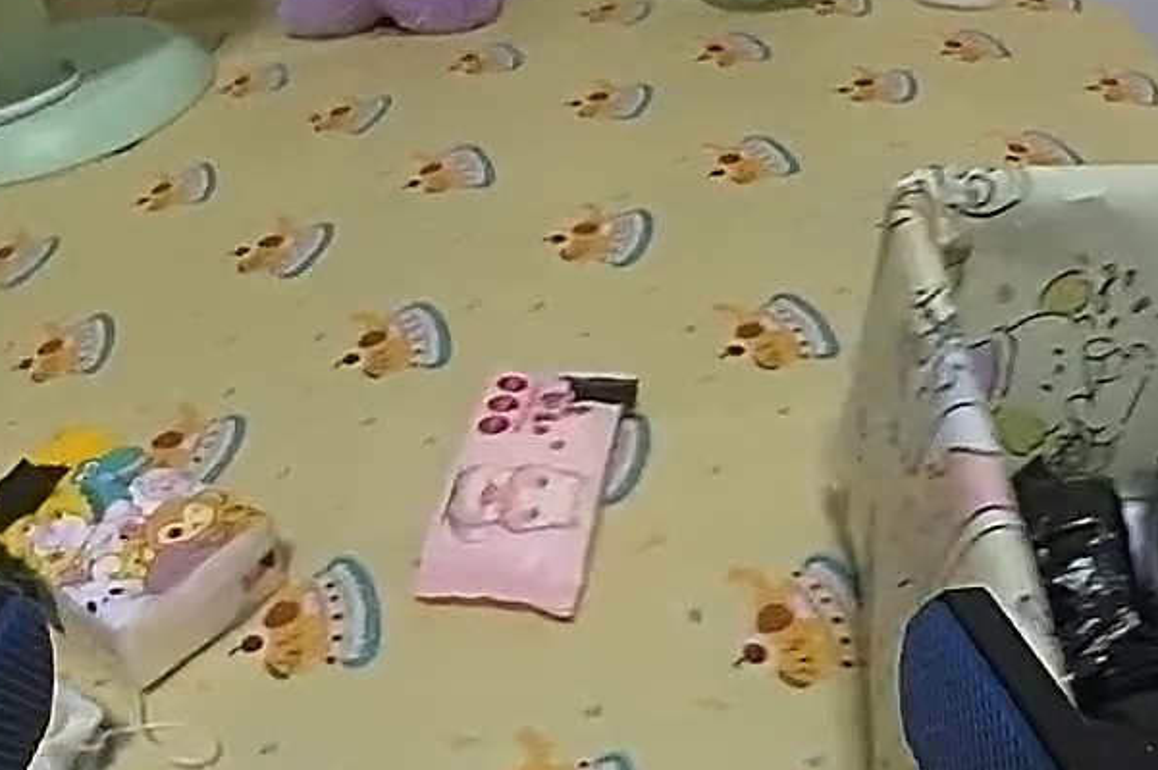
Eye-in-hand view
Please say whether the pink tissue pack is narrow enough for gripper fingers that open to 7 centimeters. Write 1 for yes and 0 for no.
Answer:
1
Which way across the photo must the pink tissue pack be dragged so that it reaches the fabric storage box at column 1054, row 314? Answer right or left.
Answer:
Right.
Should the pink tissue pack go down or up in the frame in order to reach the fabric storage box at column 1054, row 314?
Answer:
Up.
